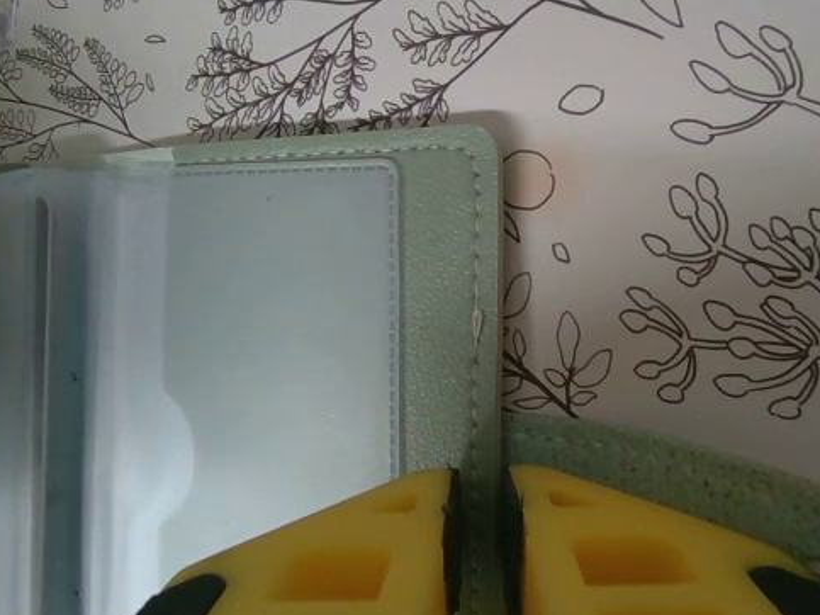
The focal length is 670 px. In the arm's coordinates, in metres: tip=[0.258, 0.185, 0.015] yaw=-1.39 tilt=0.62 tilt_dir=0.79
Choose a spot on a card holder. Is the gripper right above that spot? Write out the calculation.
Card holder: at (267, 347)
Spot straight below the gripper: (484, 496)
Gap right in the image ≈ -0.036 m
Gap up in the image ≈ 0.020 m
Image right, in the arm's axes = (cos(yaw), sin(yaw)) = (cos(-1.39), sin(-1.39)) = (0.180, -0.984)
Image up, in the arm's axes = (-sin(yaw), cos(yaw)) = (0.984, 0.180)
Move = gap right × image right + gap up × image up = -0.036 × (0.180, -0.984) + 0.020 × (0.984, 0.180) = (0.013, 0.039) m
Target = tip + move = (0.258, 0.185) + (0.013, 0.039) = (0.271, 0.224) m
Length of the move = √(0.013² + 0.039²) = 0.041 m
Lined up (within 0.02 m)? 0.041 ≥ 0.02, so no
